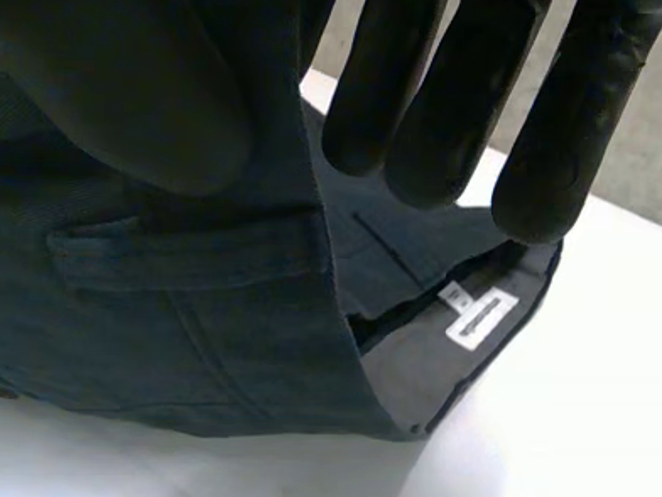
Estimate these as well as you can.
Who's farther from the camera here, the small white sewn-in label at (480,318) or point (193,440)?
The more distant is the small white sewn-in label at (480,318).

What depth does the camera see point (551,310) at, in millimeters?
Its depth is about 404 mm.

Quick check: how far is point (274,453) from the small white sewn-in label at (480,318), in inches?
They're about 6.5 in apart.

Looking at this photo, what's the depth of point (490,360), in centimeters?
Estimated at 33.3 cm.

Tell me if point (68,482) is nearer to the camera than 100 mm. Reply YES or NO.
NO

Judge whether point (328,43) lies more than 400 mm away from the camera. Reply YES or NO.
YES

